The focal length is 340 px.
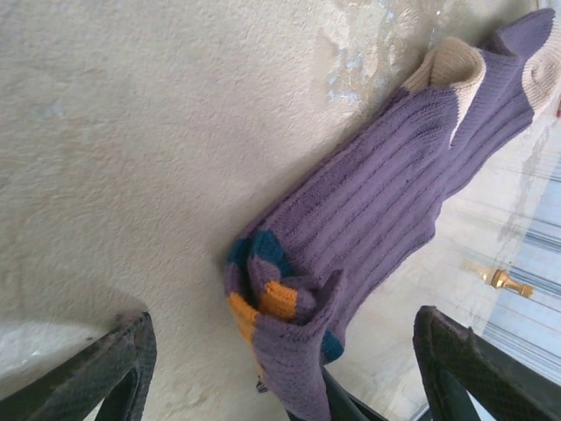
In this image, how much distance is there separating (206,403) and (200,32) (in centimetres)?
12.4

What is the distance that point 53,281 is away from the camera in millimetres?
75

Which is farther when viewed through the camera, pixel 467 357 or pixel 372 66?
pixel 372 66

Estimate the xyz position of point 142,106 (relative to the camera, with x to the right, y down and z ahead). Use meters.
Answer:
(-0.030, -0.023, 0.076)

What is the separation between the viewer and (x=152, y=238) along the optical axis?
3.49 inches

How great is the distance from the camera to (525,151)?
35.8cm

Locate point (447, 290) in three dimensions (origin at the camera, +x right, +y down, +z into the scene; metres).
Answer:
(0.162, 0.078, 0.323)

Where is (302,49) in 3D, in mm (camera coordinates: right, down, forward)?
(8, -48, 102)

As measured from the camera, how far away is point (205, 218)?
9.8 centimetres

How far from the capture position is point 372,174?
0.439ft

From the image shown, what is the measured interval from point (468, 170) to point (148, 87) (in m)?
0.190

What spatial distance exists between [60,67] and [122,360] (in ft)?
0.203

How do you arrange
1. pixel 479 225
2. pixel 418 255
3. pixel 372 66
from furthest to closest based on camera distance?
pixel 479 225
pixel 418 255
pixel 372 66

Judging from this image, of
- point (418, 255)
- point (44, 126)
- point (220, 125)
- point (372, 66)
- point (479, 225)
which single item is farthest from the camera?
point (479, 225)

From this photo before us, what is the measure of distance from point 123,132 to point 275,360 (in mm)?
71

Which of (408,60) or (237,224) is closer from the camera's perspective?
(237,224)

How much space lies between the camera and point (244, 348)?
5.20 inches

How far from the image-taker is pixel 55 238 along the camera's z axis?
7.2 centimetres

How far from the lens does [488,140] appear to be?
20.6cm

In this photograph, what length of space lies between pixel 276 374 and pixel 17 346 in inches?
2.57

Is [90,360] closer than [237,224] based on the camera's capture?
Yes

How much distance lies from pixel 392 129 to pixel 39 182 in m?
0.116

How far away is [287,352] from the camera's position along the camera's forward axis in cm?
9.4
